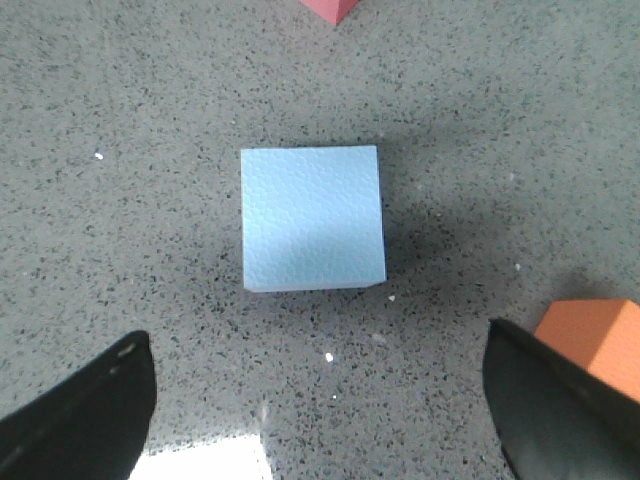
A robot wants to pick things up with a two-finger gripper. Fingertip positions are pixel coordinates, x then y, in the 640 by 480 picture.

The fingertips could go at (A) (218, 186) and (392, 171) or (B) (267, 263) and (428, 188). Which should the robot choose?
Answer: A

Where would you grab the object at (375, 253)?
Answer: [[224, 228], [391, 226]]

